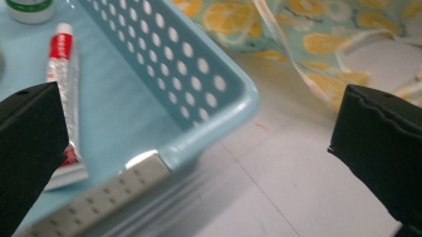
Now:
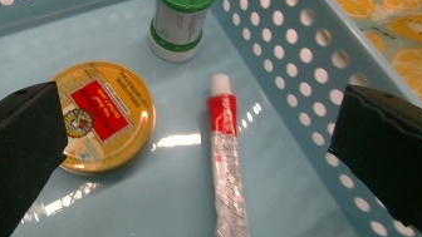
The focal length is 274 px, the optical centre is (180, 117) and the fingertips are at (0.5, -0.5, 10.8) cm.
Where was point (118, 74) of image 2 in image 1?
out of view
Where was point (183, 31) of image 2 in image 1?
out of view
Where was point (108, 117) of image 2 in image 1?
out of view
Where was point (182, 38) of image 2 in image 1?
out of view
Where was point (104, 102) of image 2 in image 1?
out of view
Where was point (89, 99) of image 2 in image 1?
out of view
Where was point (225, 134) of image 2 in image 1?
[58, 59]
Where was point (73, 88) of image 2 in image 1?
out of view
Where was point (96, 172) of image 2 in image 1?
out of view
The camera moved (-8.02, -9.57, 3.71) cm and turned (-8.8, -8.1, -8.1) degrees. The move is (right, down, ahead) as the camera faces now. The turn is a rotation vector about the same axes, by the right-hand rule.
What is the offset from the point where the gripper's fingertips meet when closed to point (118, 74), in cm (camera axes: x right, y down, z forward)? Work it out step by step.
In image 1: out of view, so can't triangulate
Depth by eye ≈ 17.0 cm
Right of the camera = (x - centre x) * depth / focal length = (118 - 180) * 17.0 / 274 = -3.8 cm
Down from the camera = (y - centre y) * depth / focal length = (74 - 117) * 17.0 / 274 = -2.7 cm
From the fingertips = (right, down, depth) - fingertips = (-3.8, -2.7, 17.0) - (0.5, -0.5, 10.8) = (-4.3, -2.2, 6.2) cm
If I closed now, would that point be between the fingertips? no
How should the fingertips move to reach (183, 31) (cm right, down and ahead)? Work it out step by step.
In image 1: out of view, so can't triangulate
Depth by eye ≈ 17.9 cm
Right of the camera = (x - centre x) * depth / focal length = (183 - 180) * 17.9 / 274 = 0.2 cm
Down from the camera = (y - centre y) * depth / focal length = (31 - 117) * 17.9 / 274 = -5.6 cm
From the fingertips = (right, down, depth) - fingertips = (0.2, -5.6, 17.9) - (0.5, -0.5, 10.8) = (-0.3, -5.1, 7.1) cm
If I closed now, would that point be between the fingertips? no
